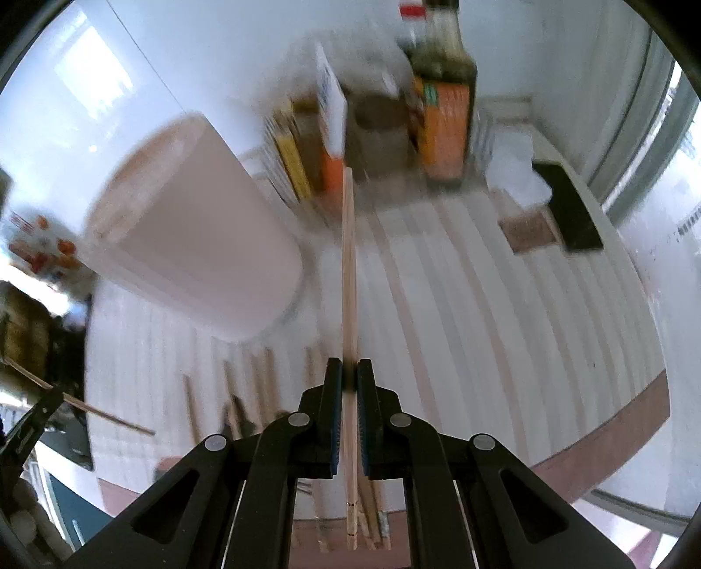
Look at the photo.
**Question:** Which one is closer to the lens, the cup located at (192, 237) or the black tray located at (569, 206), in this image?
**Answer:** The cup.

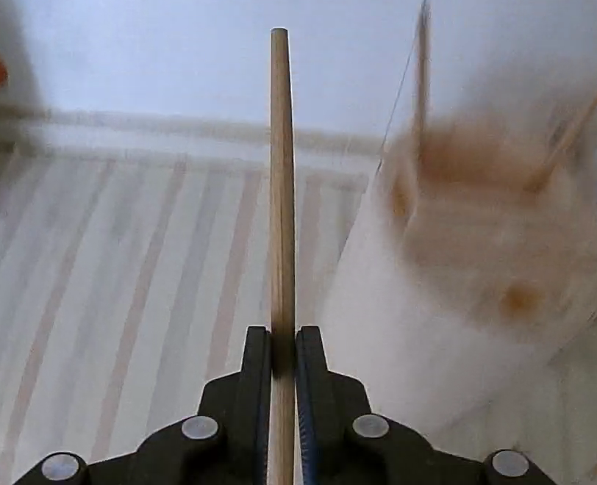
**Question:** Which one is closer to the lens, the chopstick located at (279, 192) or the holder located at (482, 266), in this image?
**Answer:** The chopstick.

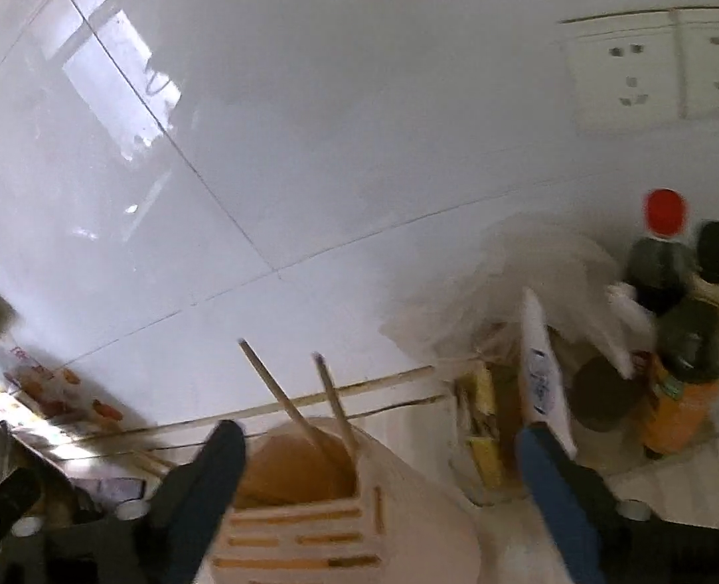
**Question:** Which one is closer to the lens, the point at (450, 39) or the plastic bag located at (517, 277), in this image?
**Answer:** The point at (450, 39).

